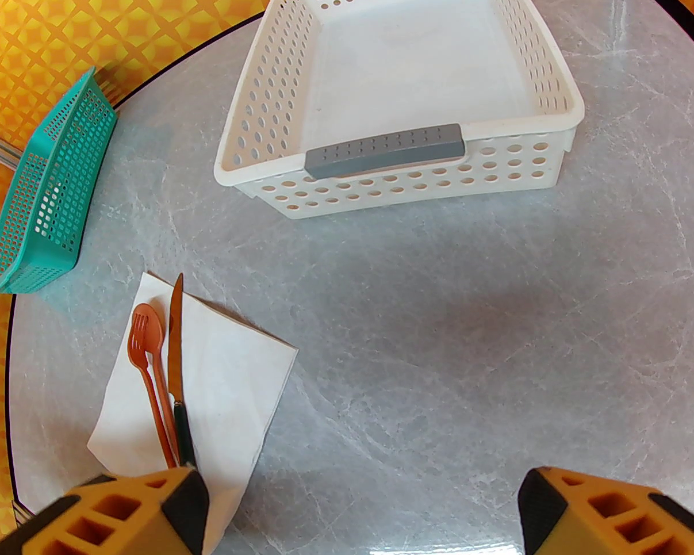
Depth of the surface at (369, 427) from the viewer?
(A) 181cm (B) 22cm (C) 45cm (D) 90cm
(B) 22cm

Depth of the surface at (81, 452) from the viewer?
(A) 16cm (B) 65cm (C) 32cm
(C) 32cm

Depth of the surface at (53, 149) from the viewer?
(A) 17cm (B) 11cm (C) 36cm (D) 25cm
(C) 36cm

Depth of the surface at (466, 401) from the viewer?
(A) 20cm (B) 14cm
(A) 20cm

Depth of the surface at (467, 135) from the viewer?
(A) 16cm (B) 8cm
(A) 16cm

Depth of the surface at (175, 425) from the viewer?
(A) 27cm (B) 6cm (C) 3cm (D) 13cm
(A) 27cm

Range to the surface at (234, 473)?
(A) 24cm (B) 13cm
(A) 24cm

